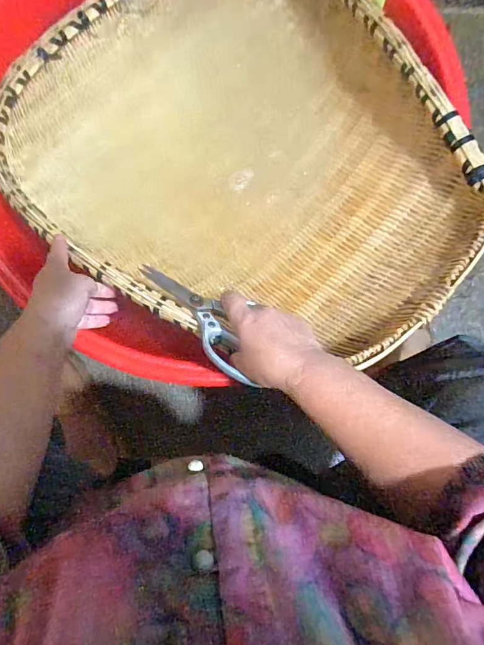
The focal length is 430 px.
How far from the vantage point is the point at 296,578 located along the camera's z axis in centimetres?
21.1

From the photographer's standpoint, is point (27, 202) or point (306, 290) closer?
point (27, 202)

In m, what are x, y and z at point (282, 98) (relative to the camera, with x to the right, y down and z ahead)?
(0.065, -0.383, 0.755)

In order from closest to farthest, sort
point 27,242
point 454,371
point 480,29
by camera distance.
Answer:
point 454,371, point 27,242, point 480,29

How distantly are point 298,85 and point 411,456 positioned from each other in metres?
0.649

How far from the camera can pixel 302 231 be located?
684 millimetres

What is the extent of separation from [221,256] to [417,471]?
451 mm

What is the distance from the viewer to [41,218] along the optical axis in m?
0.522

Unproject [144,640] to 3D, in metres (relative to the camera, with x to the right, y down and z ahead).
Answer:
(-0.041, 0.133, 0.173)

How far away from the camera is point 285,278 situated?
65.0 centimetres

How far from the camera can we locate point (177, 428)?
2.483 feet

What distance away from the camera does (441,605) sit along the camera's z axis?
0.601 ft

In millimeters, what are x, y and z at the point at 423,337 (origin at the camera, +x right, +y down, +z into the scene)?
(307, 26, 769)

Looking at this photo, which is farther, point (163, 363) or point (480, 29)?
point (480, 29)

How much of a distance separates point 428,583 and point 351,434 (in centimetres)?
16.0

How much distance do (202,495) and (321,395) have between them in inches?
5.80

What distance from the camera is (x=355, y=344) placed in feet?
1.757

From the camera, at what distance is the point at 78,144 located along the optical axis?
0.708m

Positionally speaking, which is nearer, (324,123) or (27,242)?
(27,242)

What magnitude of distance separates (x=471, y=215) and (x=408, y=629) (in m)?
0.506

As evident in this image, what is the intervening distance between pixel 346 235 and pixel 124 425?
0.471m

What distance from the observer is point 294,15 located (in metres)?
0.718

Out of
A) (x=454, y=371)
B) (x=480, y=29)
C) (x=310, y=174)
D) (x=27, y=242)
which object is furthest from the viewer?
(x=480, y=29)
